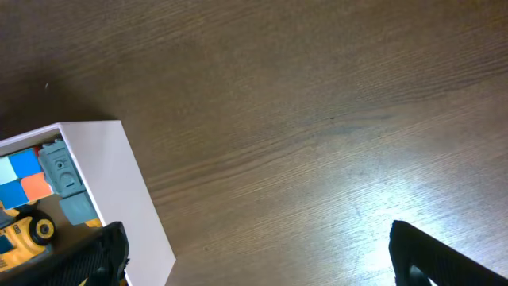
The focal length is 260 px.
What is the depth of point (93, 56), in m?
0.294
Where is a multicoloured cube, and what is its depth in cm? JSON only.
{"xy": [25, 187], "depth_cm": 25.4}
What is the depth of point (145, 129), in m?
0.305
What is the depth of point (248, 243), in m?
0.325
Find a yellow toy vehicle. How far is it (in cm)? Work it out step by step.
Location: (27, 234)
Edge pixels: (14, 222), (32, 257)
Size in pixels = √((32 − 14)² + (257 − 222)²) = 39 px
Actual size ≈ 4.2 cm
Depth = focal length × actual size ÷ size in pixels = 260 × 4.2 ÷ 39 = 28.0 cm
